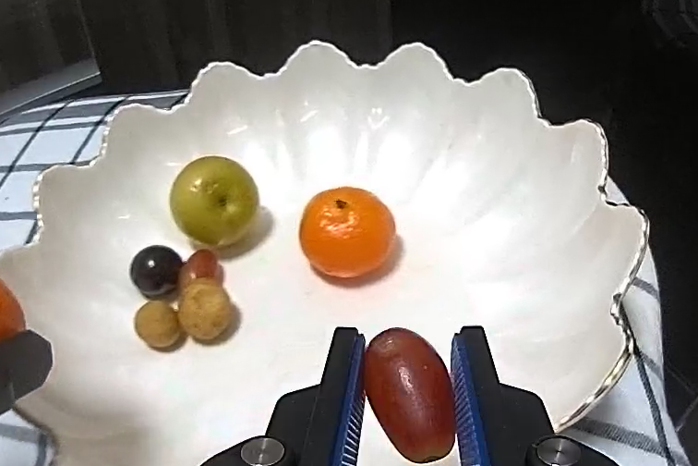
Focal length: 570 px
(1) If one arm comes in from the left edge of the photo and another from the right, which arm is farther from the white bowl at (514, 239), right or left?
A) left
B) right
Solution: A
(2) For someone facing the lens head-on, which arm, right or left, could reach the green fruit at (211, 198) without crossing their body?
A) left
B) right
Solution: B
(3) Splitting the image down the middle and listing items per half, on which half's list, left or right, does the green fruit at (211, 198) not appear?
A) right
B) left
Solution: A
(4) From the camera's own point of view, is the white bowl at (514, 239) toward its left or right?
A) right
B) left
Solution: A
